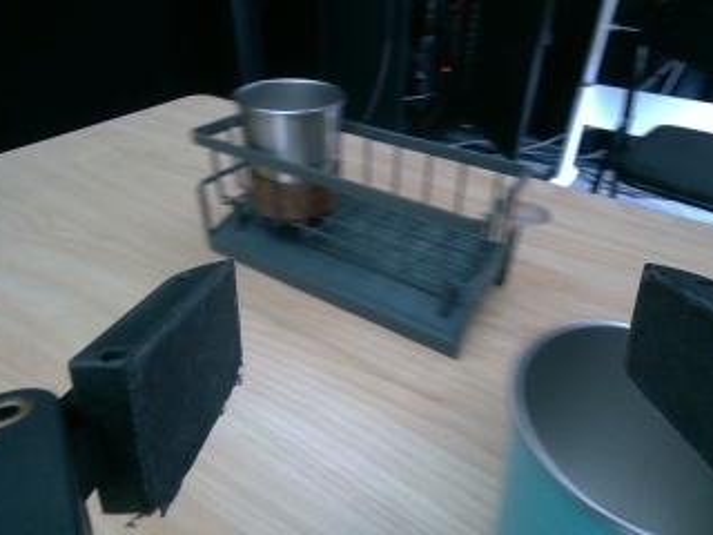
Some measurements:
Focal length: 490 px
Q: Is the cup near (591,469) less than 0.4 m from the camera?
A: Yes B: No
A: A
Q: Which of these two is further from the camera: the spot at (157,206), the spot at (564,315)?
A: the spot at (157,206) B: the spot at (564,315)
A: A
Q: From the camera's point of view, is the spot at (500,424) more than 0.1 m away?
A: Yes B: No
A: A
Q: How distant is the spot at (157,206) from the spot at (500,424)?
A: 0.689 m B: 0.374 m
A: B
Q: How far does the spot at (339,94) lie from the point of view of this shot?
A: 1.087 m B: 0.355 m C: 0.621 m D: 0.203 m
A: B
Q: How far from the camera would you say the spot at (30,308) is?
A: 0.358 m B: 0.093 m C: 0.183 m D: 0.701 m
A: A
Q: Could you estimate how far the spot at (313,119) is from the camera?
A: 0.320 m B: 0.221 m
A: A
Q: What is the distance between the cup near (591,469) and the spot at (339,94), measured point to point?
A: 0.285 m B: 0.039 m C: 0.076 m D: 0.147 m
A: A
